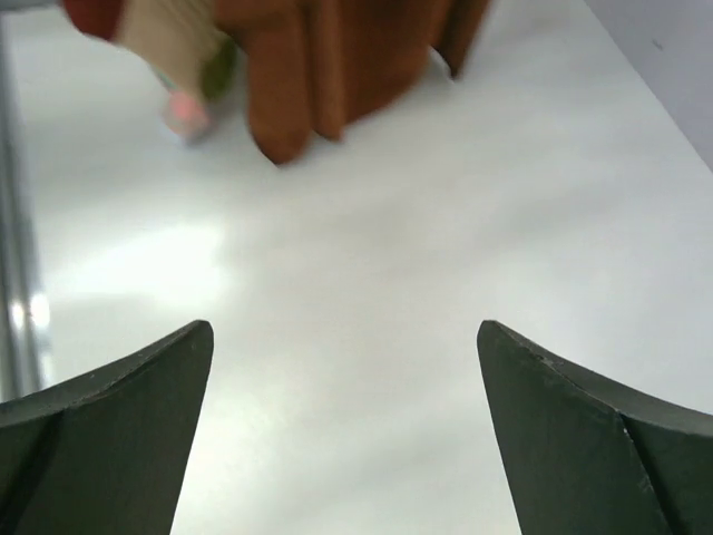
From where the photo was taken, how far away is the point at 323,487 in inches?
13.77

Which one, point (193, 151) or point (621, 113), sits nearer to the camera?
point (193, 151)

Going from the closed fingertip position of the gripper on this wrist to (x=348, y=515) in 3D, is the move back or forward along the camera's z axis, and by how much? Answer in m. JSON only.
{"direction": "forward", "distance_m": 0.195}

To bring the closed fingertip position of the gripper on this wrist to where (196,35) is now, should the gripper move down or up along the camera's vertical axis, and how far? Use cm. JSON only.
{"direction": "up", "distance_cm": 19.8}

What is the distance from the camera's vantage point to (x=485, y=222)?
44.8cm

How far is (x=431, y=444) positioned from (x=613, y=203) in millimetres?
323

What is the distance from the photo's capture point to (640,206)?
47.0 centimetres

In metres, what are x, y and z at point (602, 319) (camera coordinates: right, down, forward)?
(0.238, 0.047, 0.420)

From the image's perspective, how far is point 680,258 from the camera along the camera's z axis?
0.451 m

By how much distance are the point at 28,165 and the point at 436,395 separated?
45.6 centimetres

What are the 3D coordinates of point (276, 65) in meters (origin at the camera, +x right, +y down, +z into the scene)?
(-0.062, -0.161, 0.339)

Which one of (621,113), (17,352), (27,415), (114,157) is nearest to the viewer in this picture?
(27,415)

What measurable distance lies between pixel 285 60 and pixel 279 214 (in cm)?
14.6

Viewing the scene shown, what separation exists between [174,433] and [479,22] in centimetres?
47.8

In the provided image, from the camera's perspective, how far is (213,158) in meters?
0.450

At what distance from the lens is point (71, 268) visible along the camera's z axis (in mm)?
398

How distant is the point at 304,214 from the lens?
1.427 feet

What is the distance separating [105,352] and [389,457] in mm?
259

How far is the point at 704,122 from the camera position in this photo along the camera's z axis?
1.596ft

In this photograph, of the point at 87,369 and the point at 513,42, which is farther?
the point at 513,42

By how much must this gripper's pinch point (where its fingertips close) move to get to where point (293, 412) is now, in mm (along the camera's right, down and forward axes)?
(-49, 100, 219)

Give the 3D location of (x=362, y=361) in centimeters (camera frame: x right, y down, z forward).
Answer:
(0.6, 8.0, 38.8)

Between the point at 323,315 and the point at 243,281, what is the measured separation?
0.268 ft

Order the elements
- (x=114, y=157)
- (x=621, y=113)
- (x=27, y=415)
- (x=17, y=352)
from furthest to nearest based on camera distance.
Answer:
(x=621, y=113) → (x=114, y=157) → (x=17, y=352) → (x=27, y=415)

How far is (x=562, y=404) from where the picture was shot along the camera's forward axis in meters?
0.090

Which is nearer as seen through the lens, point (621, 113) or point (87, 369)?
point (87, 369)

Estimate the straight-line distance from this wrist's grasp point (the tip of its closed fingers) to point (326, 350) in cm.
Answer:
24.7
